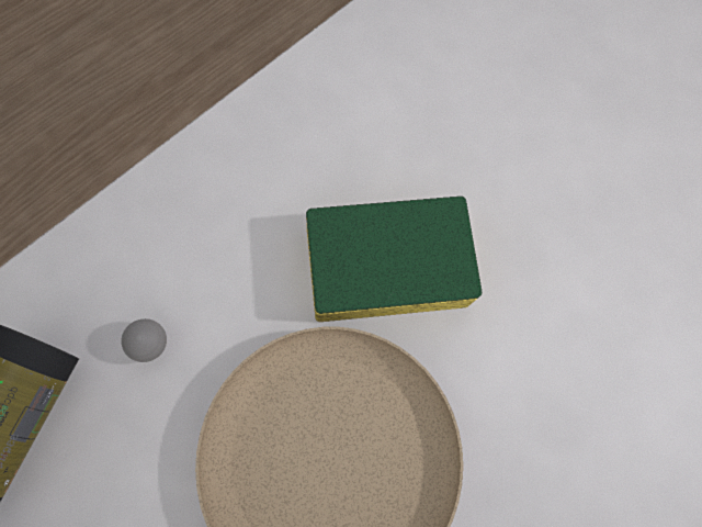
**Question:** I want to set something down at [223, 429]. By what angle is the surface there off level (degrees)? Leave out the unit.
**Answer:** 35

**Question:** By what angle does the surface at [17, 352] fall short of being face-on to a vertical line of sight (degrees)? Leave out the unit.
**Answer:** 11

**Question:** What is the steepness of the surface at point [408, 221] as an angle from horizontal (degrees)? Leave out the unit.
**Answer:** 0

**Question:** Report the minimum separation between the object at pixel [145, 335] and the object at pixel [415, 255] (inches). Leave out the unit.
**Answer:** 3.8

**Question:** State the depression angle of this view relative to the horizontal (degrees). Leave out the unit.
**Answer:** 74

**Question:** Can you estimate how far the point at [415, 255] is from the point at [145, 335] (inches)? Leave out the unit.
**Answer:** 6.9

